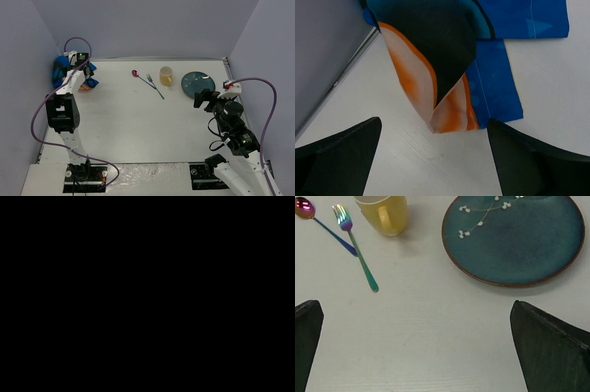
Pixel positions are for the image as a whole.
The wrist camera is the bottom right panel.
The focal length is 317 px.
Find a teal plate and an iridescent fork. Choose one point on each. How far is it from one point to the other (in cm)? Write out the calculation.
Teal plate: pixel (513, 230), depth ≈ 50.7 cm
Iridescent fork: pixel (354, 247), depth ≈ 57.3 cm
Offset across the image ≈ 26.8 cm
Depth offset = 57.3 - 50.7 = 6.6 cm
Straight-line distance = √(offset across the image² + depth offset²) = √(26.8² + 6.6²) = 27.6 cm
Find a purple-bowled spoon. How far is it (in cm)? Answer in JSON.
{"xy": [304, 206], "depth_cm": 63.4}
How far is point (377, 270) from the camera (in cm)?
53.7
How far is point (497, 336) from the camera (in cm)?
43.4
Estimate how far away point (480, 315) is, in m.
0.456
